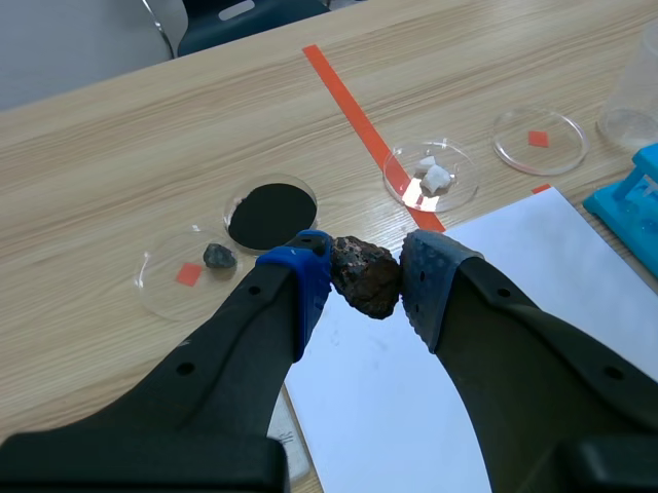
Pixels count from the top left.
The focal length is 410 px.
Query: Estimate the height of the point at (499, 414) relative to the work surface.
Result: approx. 7.9 inches
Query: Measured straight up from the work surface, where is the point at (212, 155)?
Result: approx. 0.0 inches
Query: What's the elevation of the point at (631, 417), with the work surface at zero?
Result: approx. 9.4 inches
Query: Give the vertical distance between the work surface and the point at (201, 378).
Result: approx. 9.2 inches
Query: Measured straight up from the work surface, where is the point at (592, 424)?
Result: approx. 9.0 inches
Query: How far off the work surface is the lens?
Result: approx. 12.1 inches
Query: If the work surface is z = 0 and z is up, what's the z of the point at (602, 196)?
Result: approx. 0.7 inches
